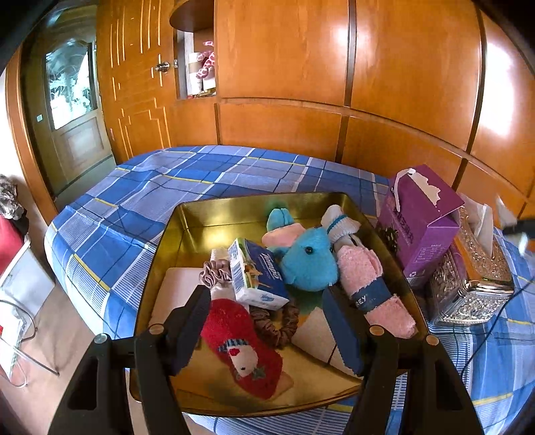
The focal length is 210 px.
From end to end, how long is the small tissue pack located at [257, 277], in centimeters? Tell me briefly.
Approximately 7.4 cm.

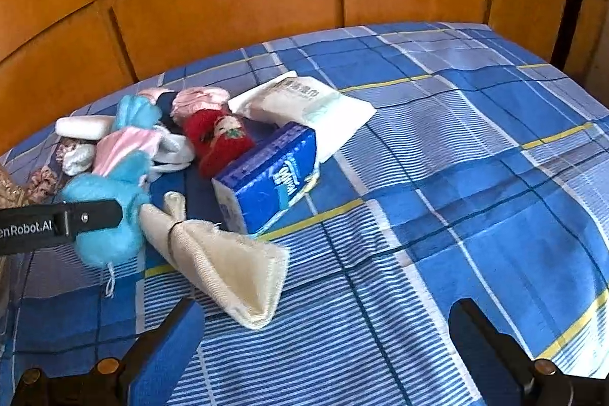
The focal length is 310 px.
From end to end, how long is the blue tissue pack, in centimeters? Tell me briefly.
Approximately 7.7 cm.

